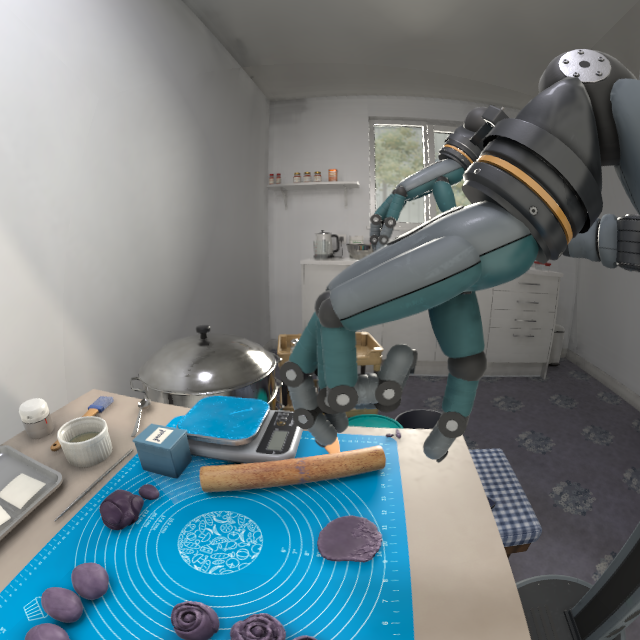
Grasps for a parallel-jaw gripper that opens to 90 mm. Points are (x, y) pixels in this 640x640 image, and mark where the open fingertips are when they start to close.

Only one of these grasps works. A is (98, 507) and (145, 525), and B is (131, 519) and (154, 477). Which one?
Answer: A

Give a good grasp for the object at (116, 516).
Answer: [[107, 537], [133, 492]]

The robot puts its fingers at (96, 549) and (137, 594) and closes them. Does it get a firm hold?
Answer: No

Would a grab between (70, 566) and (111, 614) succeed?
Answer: Yes

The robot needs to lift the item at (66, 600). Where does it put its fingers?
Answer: [[67, 582], [97, 614]]

